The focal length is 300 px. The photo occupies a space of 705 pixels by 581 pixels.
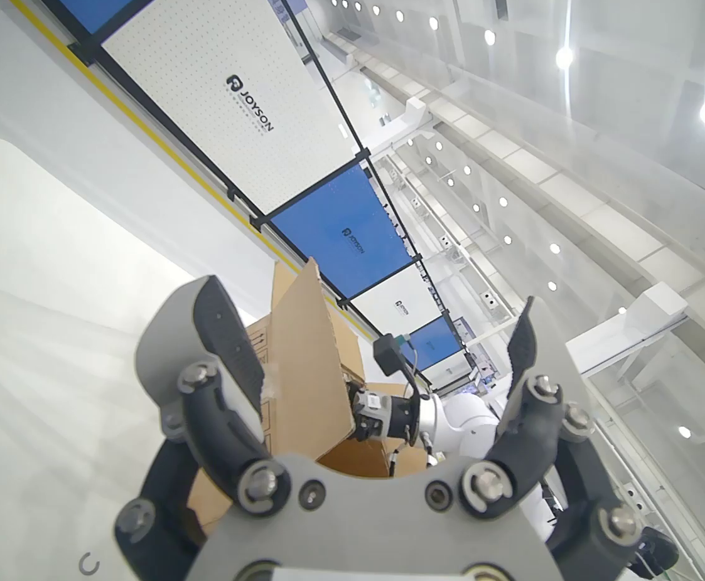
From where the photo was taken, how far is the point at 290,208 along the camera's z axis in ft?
8.901

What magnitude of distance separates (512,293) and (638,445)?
524.0 cm

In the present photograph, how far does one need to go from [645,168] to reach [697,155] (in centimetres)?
106.4

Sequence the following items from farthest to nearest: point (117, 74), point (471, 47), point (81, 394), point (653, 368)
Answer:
1. point (471, 47)
2. point (653, 368)
3. point (117, 74)
4. point (81, 394)

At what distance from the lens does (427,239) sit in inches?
339.99

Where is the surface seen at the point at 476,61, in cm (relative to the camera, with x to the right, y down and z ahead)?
(364.0, -678.5, 821.9)

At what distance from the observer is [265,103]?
6.820 feet

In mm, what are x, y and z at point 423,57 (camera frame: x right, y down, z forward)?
(2371, -7933, 9608)

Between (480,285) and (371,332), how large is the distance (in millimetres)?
5297

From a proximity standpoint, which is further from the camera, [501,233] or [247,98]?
[501,233]

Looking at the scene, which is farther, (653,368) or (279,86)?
(653,368)

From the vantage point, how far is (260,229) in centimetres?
280.7

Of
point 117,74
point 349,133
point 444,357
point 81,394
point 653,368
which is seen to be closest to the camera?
point 81,394

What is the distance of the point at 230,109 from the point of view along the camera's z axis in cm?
205.9

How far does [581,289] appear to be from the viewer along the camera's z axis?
25.192ft

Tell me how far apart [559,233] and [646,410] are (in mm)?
5587

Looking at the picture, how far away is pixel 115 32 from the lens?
164.9 cm

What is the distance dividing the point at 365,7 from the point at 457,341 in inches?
475.67

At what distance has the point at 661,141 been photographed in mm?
5475

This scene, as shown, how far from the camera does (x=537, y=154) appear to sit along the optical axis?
26.710 ft

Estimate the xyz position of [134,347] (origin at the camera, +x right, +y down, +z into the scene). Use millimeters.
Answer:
(-293, 77, 414)

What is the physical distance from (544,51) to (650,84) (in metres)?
2.558
